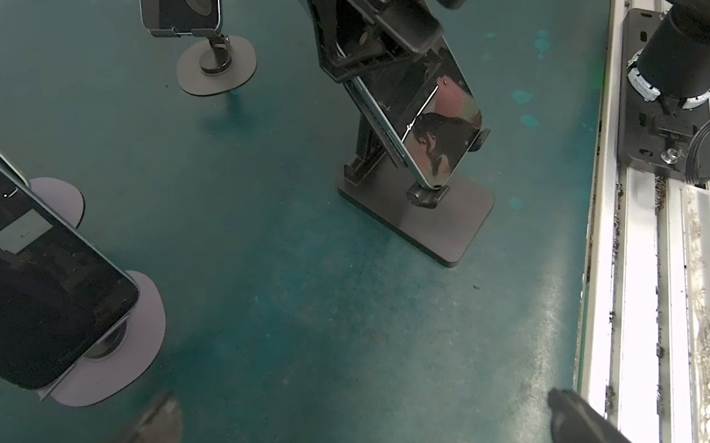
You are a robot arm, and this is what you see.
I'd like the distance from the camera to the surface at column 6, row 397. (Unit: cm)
It's roughly 26.4 centimetres from the lens.

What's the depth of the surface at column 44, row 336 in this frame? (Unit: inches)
Estimated at 8.2 inches.

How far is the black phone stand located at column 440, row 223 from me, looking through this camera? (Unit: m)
0.295 metres.

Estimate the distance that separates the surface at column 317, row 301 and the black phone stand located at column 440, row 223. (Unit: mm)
107 millimetres or so.

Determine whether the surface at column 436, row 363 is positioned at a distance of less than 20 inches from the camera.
yes

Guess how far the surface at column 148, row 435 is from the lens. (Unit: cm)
That's 8.5 centimetres.

